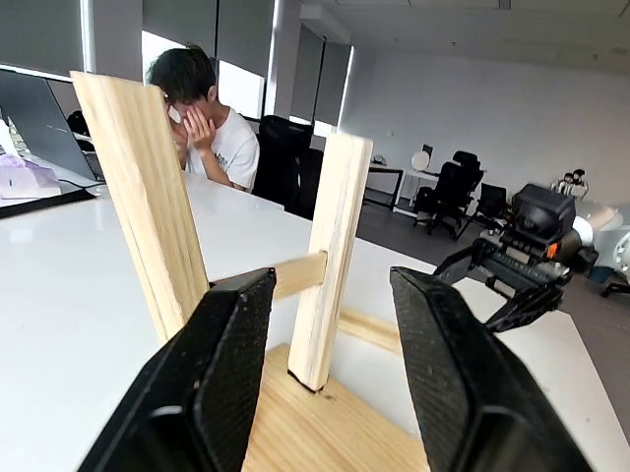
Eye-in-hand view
So how far away from us is the spot at [240, 139] in this picture (centimeters)? Answer in JSON. Answer: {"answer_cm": 106.2}
the spot at [158, 308] or the spot at [546, 266] nearer to camera
Answer in JSON. Answer: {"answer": "spot at [158, 308]"}
Depth of the spot at [573, 207] from the viewer (centimeters)? Answer in JSON. Answer: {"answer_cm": 22.1}
Could you check which is nearer to the camera, the spot at [259, 276] or the spot at [348, 424]? Answer in JSON. Answer: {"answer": "spot at [259, 276]"}
Give me the depth of the spot at [239, 437]. (in centimeters) Answer in JSON. Answer: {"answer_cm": 6.7}
What is the direct line distance between the spot at [573, 207] and the spot at [546, 266] (centimeters)? Answer in JSON. Answer: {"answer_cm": 5.0}
